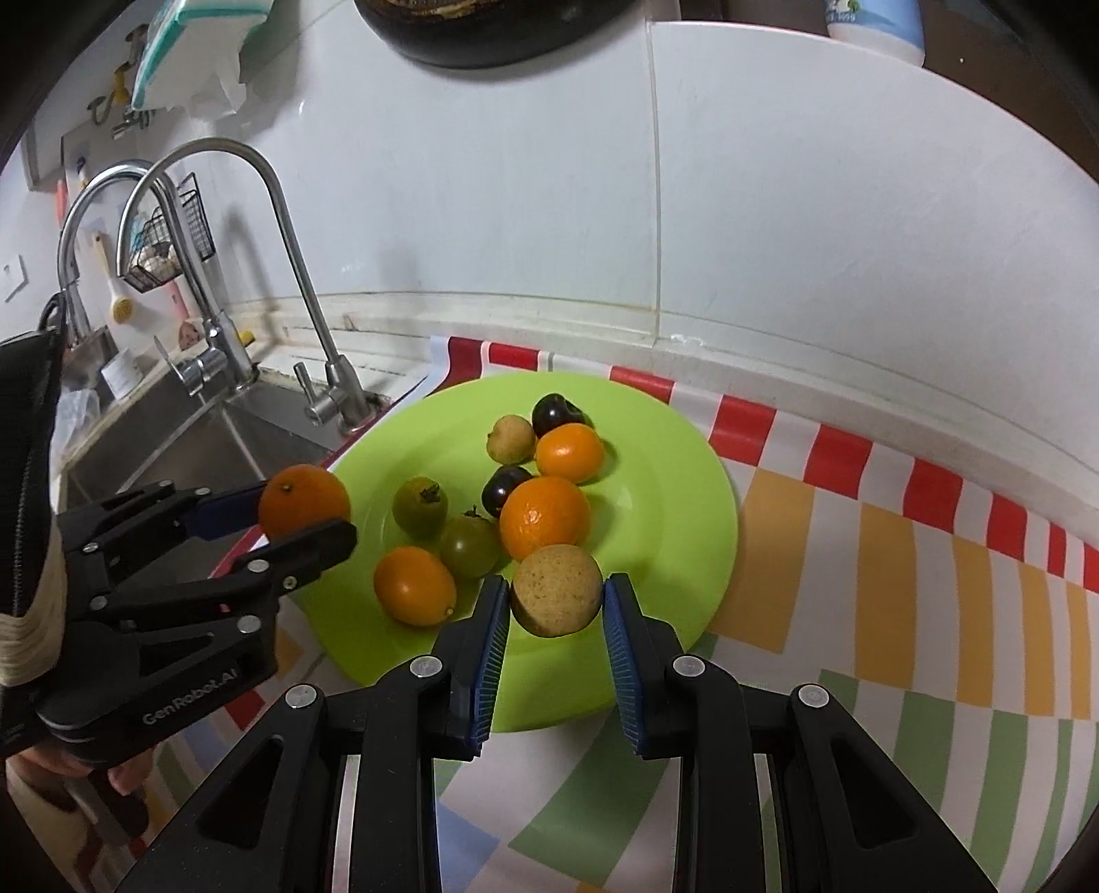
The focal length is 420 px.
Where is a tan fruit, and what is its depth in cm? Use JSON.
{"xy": [557, 591], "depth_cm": 11.1}
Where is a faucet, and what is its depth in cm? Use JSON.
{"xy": [289, 227], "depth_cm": 20.7}
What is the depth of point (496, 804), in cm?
12.0
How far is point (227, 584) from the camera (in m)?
0.096
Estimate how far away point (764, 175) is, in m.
0.158
